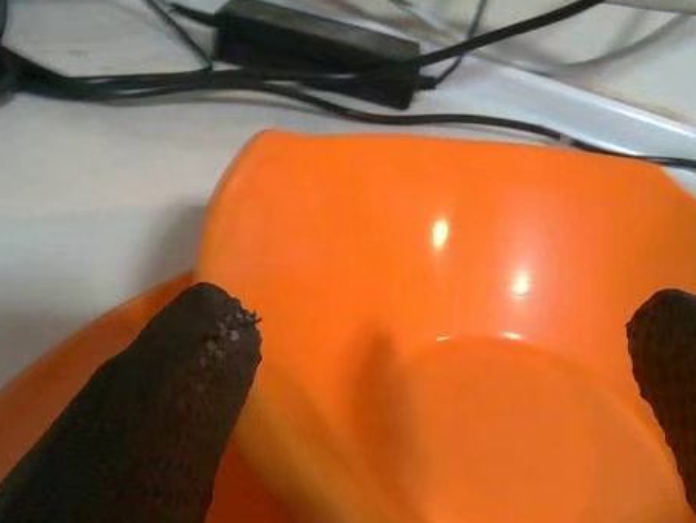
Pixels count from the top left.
viewer distance to the bowl @ (511,437) ... 18.9 centimetres.
camera range to the spot at (375,340) ... 19.6 centimetres.
the spot at (11,127) camera distance ... 28.9 centimetres.
the spot at (628,99) depth ... 43.4 centimetres.
the spot at (116,176) depth from viewpoint ... 27.8 centimetres.
